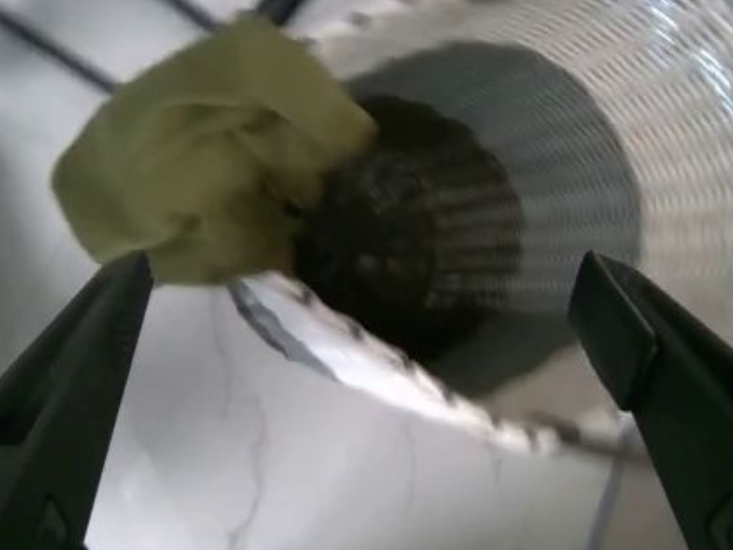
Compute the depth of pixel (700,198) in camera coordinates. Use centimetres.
approximately 57.0 centimeters
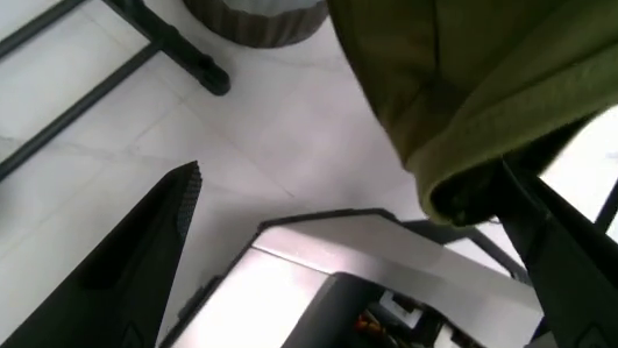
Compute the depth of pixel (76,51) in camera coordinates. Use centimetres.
approximately 61.9 centimeters
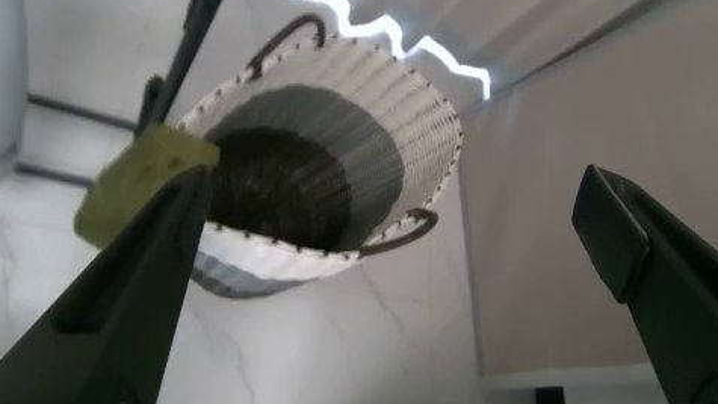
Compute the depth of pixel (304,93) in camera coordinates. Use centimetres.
approximately 85.4 centimeters
